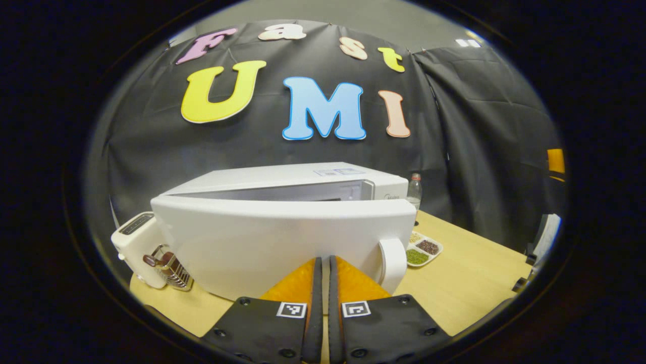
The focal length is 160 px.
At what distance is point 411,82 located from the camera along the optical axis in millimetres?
762

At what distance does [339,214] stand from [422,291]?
34.4 centimetres

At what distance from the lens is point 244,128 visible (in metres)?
0.487

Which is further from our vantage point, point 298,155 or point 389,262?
point 298,155

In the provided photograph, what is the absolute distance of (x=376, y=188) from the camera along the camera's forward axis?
23.6cm

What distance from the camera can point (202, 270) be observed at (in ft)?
0.435

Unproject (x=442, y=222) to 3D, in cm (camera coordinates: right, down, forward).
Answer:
(52.0, 18.8, 55.6)

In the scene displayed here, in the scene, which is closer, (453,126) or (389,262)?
(389,262)

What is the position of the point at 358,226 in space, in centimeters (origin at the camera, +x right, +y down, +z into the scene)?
(3.1, 4.3, 14.0)

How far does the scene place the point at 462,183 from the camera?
73.9 cm

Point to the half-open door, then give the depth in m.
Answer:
[282,242], 0.135 m

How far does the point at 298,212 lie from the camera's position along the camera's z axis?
13.4cm

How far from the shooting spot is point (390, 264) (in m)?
0.123

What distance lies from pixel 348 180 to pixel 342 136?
458mm

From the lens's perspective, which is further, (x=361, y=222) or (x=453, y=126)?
(x=453, y=126)

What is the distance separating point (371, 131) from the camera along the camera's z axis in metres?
0.689

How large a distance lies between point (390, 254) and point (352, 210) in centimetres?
6.2

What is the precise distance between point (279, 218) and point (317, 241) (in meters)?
0.042
